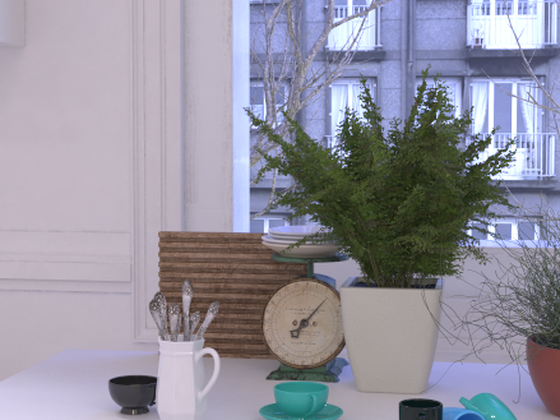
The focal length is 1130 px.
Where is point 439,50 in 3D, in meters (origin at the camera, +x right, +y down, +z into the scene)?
(0.79, -0.79, 5.63)

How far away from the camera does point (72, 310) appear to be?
8.24 ft

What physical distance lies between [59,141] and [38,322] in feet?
1.34

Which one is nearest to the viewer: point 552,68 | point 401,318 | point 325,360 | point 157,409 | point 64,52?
point 157,409

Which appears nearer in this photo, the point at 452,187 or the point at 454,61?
the point at 452,187

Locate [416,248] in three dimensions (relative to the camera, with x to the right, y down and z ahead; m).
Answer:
(0.22, 0.06, 1.81)

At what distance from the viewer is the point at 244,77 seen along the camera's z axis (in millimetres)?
2575

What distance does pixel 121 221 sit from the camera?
2.48 m

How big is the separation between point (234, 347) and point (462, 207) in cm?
55

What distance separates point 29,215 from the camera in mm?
2517

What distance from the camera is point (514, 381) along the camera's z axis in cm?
193

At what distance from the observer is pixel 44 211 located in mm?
2510

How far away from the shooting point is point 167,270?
2.15 metres

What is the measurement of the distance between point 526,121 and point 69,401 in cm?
418

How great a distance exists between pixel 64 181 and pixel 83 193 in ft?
0.17

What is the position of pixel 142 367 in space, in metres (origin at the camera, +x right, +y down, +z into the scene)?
(-0.25, 0.28, 2.04)

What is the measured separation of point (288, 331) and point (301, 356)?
0.05 meters

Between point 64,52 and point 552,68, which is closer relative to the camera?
point 64,52

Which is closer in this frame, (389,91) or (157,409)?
(157,409)

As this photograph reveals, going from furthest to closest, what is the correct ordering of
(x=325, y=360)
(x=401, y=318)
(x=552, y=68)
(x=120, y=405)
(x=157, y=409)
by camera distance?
(x=552, y=68), (x=325, y=360), (x=401, y=318), (x=120, y=405), (x=157, y=409)

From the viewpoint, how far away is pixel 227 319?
7.01 feet

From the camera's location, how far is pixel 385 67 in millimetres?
5681

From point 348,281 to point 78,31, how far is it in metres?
0.96
